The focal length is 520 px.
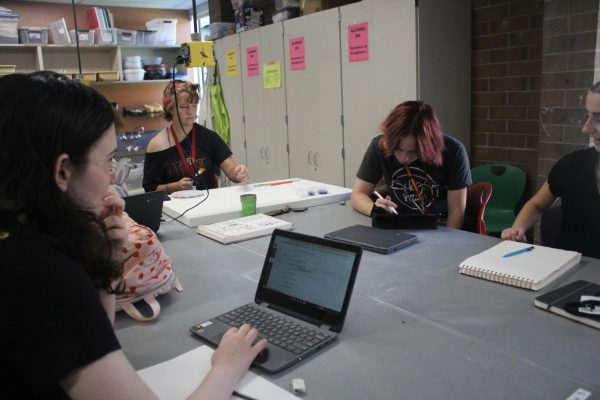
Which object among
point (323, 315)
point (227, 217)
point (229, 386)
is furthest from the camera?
point (227, 217)

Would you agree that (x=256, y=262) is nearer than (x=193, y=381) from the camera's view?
No

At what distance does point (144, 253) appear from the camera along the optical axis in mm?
1369

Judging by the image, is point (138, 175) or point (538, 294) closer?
point (538, 294)

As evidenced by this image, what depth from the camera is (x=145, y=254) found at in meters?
1.37

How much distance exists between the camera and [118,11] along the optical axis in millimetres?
5758

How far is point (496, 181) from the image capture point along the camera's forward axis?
128 inches

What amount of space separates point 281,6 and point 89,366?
3873mm

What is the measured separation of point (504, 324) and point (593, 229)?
0.99 m

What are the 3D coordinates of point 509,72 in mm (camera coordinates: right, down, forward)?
(1302, -792, 3242)

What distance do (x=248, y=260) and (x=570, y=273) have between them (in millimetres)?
969

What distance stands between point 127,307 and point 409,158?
4.93ft

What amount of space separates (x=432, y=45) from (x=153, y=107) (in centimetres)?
349

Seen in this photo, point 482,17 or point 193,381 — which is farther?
point 482,17

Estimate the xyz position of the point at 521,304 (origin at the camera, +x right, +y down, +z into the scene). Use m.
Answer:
(0.55, 0.26, 1.29)

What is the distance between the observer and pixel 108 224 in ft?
3.63

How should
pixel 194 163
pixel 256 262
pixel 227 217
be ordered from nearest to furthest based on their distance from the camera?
pixel 256 262
pixel 227 217
pixel 194 163

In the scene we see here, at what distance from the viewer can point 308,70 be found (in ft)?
12.7

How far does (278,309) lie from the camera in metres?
1.28

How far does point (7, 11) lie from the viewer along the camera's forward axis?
4773 mm

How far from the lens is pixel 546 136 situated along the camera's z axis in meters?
2.87

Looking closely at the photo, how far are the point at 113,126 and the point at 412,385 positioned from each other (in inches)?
28.2

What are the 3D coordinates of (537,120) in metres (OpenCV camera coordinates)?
(1.43, -0.48, 3.15)
